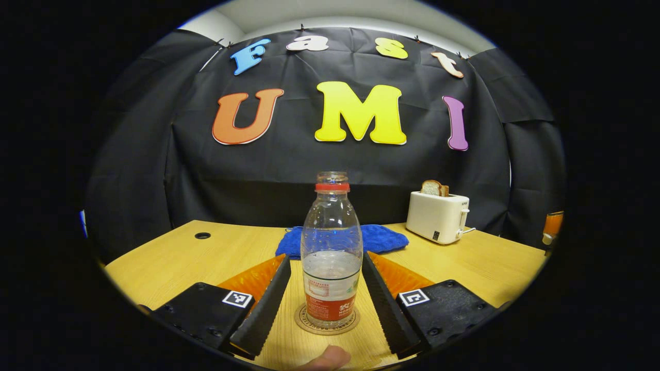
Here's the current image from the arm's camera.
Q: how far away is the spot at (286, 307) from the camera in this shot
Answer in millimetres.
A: 175 mm
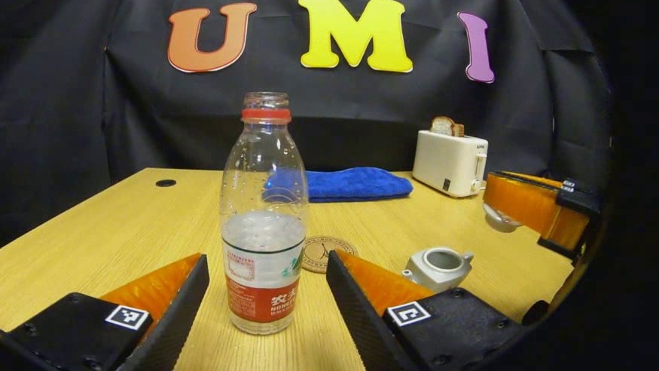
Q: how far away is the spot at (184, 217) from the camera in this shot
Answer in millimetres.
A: 339 mm
